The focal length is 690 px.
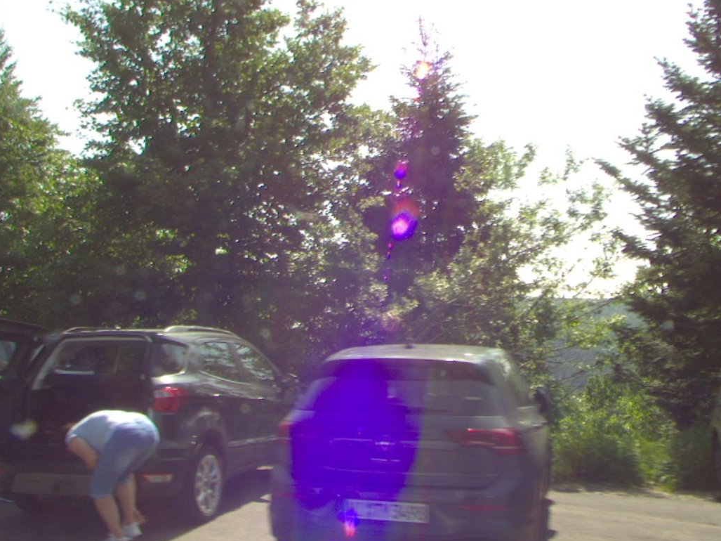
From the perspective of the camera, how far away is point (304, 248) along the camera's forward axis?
13.4 meters

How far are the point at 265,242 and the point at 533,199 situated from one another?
5179 mm

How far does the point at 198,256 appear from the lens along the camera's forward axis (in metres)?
11.9

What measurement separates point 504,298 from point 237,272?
4495 millimetres

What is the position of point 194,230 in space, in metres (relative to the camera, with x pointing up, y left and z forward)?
(0.62, 2.76, 11.56)

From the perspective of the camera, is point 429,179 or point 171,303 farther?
point 429,179

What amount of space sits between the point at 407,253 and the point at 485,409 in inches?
430

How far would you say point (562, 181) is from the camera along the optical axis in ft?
37.9

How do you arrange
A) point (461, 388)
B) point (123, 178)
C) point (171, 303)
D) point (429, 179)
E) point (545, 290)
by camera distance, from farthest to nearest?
point (429, 179) > point (545, 290) > point (171, 303) > point (123, 178) > point (461, 388)

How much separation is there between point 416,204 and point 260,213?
4458 millimetres

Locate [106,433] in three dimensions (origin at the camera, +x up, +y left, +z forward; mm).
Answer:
(-1075, 1743, 4684)

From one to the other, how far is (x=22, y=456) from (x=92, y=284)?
23.3ft

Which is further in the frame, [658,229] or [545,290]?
[545,290]

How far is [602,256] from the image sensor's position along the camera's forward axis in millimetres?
13154

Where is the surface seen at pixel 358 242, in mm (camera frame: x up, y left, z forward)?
(448, 30, 11623)

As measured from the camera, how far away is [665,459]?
8.14 metres

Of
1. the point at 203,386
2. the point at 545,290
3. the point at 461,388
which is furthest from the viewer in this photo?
the point at 545,290

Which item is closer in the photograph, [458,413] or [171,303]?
[458,413]

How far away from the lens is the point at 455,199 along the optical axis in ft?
54.5

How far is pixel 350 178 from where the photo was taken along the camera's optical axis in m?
13.0

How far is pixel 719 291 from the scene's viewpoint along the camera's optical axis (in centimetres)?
957

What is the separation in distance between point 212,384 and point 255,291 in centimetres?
565

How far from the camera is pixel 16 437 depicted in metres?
5.56
